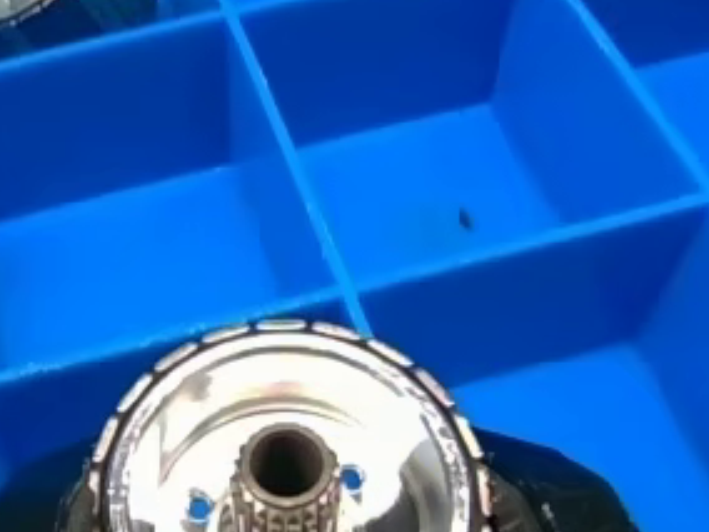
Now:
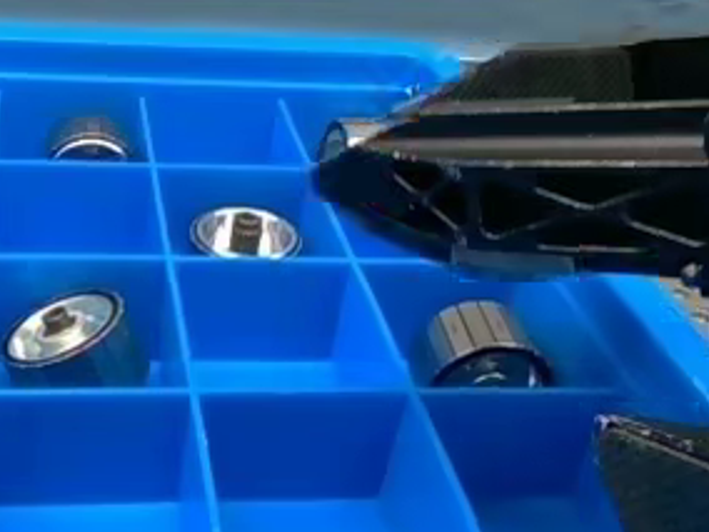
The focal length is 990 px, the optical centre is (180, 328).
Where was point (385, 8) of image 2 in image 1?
out of view
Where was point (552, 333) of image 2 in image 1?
out of view
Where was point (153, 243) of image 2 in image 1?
out of view
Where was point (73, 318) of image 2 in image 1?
out of view
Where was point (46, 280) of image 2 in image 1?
out of view
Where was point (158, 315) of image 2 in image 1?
out of view
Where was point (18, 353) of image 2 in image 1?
out of view
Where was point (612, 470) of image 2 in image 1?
on the gripper
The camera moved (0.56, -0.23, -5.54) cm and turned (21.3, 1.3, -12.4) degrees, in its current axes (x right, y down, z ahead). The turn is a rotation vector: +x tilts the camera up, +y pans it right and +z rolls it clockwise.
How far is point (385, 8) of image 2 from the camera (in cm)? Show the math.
Match in image 1: out of view, so can't triangulate
Estimated depth ≈ 55.2 cm
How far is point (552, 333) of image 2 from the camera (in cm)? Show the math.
Match in image 1: out of view, so can't triangulate
Estimated depth ≈ 25.3 cm
